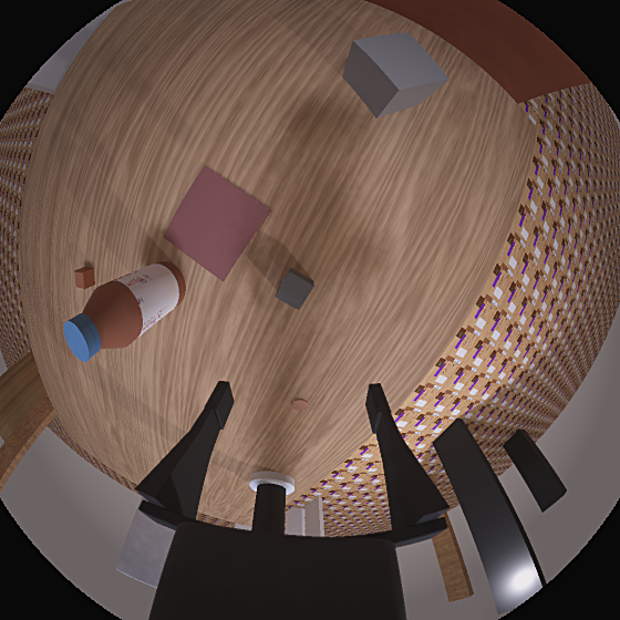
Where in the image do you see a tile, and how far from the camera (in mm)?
(215, 223), 185 mm

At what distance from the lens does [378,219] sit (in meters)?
0.19

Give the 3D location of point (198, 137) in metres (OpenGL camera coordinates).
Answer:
(-0.107, 0.165, -0.154)

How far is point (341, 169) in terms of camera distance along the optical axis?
0.568 ft

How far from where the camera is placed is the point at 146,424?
29.9cm

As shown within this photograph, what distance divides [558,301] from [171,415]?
2159 millimetres

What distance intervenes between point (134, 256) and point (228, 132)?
0.16 meters

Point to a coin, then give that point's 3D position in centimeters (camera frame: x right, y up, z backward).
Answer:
(299, 404), at (-1.3, -11.9, -26.8)

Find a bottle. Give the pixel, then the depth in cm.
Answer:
[125, 309], 12.1 cm

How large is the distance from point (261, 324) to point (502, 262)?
3.987ft

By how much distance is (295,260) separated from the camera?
0.20 metres

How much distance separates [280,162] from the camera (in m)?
0.17

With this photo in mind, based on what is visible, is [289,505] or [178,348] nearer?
[178,348]

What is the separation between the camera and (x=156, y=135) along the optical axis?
0.478 feet

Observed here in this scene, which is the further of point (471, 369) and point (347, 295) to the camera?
point (471, 369)

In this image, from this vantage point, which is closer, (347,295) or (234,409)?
(347,295)

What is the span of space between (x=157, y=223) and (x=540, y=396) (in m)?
2.97

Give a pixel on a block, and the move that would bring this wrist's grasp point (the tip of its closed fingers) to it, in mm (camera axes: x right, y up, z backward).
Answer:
(295,289), offset (-5, 73, -56)

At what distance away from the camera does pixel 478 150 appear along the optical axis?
0.510ft

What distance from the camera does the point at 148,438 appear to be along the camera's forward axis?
0.32 metres

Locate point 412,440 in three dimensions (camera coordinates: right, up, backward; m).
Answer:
(0.719, -0.913, -1.289)
